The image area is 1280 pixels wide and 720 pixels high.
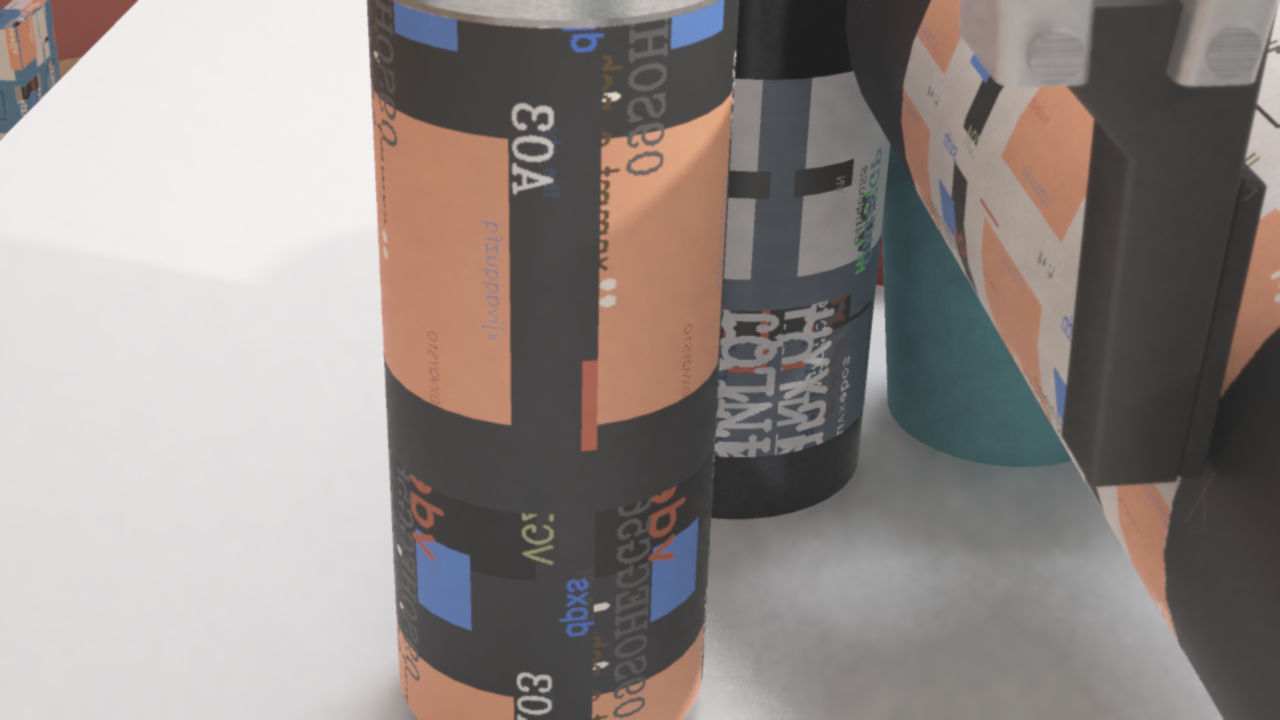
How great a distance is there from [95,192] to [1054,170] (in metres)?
0.352

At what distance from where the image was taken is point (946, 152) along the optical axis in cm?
25.3

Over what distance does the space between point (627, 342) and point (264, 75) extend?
371 mm

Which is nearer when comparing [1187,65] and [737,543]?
[1187,65]

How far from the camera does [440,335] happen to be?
256 mm

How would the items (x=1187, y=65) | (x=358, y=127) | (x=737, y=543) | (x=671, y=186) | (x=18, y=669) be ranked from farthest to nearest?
(x=358, y=127)
(x=737, y=543)
(x=18, y=669)
(x=671, y=186)
(x=1187, y=65)

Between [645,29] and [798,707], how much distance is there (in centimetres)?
13.3

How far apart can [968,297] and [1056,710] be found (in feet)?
0.298

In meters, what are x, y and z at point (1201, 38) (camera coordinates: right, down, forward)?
(0.046, -0.026, 0.145)

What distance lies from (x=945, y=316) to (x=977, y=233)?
0.130m

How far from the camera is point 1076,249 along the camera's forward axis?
8.19 inches

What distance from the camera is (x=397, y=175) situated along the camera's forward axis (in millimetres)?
250

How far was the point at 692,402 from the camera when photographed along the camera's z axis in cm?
26.9

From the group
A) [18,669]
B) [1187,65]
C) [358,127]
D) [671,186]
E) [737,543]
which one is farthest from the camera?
[358,127]

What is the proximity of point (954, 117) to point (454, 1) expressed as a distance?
0.237 feet

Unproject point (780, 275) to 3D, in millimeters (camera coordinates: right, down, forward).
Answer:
(27, -16, 337)

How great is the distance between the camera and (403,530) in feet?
0.927

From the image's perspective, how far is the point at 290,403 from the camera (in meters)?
0.400

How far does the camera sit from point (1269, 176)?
184mm

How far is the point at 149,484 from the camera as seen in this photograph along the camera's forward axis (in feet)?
1.209

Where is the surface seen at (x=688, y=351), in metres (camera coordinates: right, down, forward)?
(0.007, -0.001, 0.263)

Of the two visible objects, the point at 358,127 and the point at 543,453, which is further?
the point at 358,127
